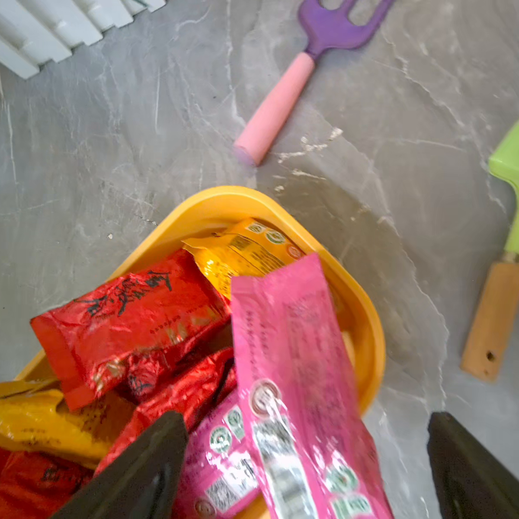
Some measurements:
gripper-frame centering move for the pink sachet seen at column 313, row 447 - 5 mm right; 34 mm down
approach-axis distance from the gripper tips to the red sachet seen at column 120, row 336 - 65 mm
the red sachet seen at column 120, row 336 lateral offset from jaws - 101 mm left
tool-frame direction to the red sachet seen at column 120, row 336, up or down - down
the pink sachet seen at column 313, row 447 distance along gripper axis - 15 mm
